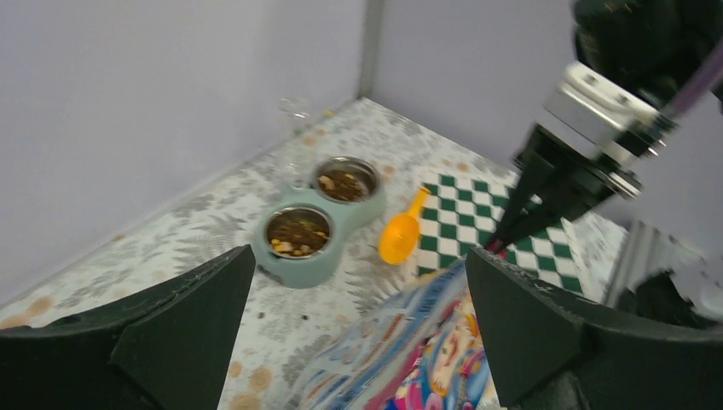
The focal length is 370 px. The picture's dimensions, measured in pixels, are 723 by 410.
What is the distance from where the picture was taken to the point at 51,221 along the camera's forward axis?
539 millimetres

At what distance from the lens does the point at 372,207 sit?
69.6cm

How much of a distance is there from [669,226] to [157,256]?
3.259ft

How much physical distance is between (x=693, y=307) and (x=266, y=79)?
0.78m

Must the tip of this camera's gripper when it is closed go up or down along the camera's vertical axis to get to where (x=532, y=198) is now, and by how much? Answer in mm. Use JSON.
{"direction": "up", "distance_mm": 27}

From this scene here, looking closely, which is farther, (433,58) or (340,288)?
(433,58)

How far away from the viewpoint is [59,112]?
479 mm

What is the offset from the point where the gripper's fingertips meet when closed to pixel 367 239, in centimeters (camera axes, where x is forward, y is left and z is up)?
(53.2, -0.9, -3.8)

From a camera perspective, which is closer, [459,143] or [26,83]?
[26,83]

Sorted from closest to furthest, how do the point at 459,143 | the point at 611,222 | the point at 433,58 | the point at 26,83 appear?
the point at 26,83 < the point at 611,222 < the point at 433,58 < the point at 459,143

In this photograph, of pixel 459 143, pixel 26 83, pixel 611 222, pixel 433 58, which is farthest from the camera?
pixel 459 143

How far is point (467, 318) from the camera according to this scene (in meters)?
0.35

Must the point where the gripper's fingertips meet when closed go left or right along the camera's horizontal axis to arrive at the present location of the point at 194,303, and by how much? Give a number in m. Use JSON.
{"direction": "left", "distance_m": 0.044}

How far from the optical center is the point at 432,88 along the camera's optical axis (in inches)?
35.98

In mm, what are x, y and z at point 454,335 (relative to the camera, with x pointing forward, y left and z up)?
(344, -85, -119)

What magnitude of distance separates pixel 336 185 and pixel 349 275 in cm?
19.2

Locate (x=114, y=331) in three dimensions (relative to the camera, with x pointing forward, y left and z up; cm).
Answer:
(6.9, 4.7, -2.3)

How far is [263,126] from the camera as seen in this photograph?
80.5 cm

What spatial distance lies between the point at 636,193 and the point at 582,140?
0.07 m

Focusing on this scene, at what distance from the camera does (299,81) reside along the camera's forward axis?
0.83m

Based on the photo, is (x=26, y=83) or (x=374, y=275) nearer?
(x=26, y=83)

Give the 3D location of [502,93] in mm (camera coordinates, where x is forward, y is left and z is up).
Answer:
(814, -311, 257)

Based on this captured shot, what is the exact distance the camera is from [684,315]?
459 millimetres

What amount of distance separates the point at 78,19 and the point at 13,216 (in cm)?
27.9

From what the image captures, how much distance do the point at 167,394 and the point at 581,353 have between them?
0.09 m

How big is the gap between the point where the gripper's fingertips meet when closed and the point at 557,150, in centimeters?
18.1

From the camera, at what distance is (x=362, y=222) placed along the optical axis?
0.69m
